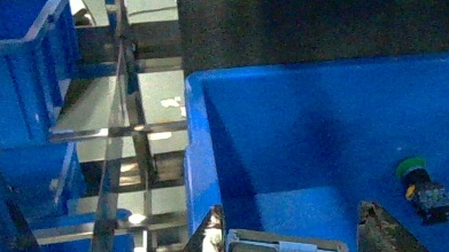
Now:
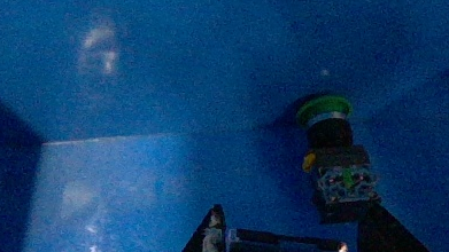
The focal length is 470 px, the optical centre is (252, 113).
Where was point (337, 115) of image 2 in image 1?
[419, 166]
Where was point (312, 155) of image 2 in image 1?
[412, 186]
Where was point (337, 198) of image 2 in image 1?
[431, 206]
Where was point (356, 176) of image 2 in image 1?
[439, 195]
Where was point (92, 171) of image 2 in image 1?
[287, 205]
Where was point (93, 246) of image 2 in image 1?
hidden
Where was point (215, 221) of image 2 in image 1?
on the gripper
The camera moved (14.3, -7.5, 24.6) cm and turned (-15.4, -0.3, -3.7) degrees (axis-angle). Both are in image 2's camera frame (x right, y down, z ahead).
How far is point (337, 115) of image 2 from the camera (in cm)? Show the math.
Match in image 1: (419, 166)
Lens distortion: small
Without the rotation = (419, 166) rotated by (15.4, 0.3, 3.7) degrees = (423, 50)
Parallax in x = 423 - 337 = 86 px
Pixels from centre = 423 - 252 = 171 px
Depth = (focal length * move right - pixels from centre * move ahead) / parallax = (470 * 14.3 - 171 * 24.6) / 86 = (6721 - 4206.6) / 86 = 2514.4 / 86 = 29.2 cm
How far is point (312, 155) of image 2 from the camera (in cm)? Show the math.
Match in image 1: (412, 186)
Lens distortion: small
Without the rotation = (412, 186) rotated by (15.4, 0.3, 3.7) degrees = (413, 69)
Parallax in x = 413 - 312 = 101 px
Pixels from centre = 413 - 252 = 161 px
Depth = (focal length * move right - pixels from centre * move ahead) / parallax = (470 * 14.3 - 161 * 24.6) / 101 = (6721 - 3960.6) / 101 = 2760.4 / 101 = 27.3 cm
